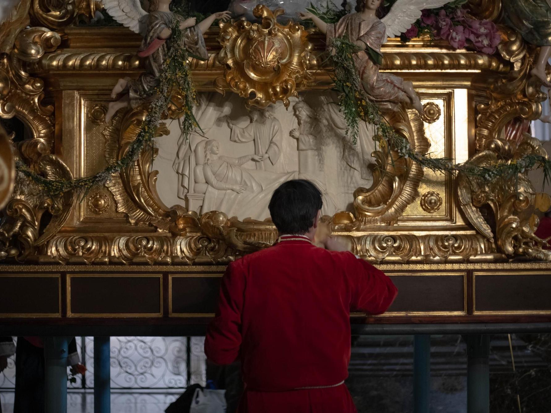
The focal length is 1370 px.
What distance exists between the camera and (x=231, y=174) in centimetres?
856

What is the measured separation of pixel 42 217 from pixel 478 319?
2.81 metres

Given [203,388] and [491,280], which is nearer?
[491,280]

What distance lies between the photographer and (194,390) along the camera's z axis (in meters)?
11.5

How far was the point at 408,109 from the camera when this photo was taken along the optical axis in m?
8.39

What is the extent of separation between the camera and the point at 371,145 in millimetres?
8602

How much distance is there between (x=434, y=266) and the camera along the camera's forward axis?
312 inches

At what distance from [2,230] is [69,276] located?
582 millimetres

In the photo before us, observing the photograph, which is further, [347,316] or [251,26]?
[251,26]

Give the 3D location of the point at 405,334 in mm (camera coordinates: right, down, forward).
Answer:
(740, 727, 7770)

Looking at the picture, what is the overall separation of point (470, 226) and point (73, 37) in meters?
2.72

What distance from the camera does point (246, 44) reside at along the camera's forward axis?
317 inches

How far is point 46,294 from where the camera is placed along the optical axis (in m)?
8.08

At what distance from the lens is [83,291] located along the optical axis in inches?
317

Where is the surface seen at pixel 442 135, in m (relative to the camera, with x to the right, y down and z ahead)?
(1.03, -0.44, 8.44)

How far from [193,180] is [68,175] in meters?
0.78

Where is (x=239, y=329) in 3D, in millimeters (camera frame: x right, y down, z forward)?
(-147, 503, 5609)

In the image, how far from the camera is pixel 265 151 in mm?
8625

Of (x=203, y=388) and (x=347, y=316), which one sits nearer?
(x=347, y=316)

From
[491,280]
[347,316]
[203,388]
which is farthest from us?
[203,388]

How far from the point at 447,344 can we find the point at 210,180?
19.9 ft

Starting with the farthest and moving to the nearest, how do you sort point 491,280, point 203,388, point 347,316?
1. point 203,388
2. point 491,280
3. point 347,316

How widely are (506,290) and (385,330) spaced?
758mm
